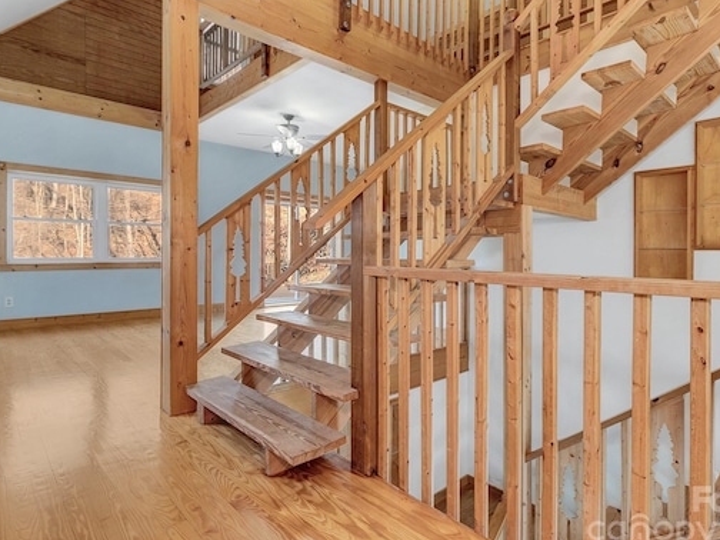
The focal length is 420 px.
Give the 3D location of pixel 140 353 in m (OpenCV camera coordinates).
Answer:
(-1.89, 0.72, 3.79)

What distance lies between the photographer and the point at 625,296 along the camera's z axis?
135 inches

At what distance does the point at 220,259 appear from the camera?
6449 millimetres

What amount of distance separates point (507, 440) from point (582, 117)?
2.05 metres

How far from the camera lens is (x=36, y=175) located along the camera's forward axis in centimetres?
491

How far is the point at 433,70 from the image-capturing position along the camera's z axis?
386cm

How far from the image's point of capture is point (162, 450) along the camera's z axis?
6.29ft

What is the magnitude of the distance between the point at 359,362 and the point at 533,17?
232 cm

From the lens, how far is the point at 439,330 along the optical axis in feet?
13.4

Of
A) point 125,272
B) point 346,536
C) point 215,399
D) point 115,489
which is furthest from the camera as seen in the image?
point 125,272

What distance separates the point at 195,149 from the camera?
2.36m

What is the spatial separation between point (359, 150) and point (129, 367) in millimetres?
2479

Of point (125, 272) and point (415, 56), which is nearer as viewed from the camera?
point (415, 56)

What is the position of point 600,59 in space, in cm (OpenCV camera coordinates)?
(192, -168, 325)

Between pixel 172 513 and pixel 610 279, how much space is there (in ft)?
5.10

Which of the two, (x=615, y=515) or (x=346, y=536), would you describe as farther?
(x=615, y=515)

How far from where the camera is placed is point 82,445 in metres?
1.97

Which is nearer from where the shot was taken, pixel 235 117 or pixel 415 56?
pixel 415 56

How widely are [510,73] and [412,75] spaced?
1.15m

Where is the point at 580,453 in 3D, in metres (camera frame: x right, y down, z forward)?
(1.73, 1.43, 3.23)

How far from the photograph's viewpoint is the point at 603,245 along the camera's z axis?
11.8 ft

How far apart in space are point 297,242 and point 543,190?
74.5 inches

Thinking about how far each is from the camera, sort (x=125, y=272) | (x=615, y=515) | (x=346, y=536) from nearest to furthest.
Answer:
1. (x=346, y=536)
2. (x=615, y=515)
3. (x=125, y=272)
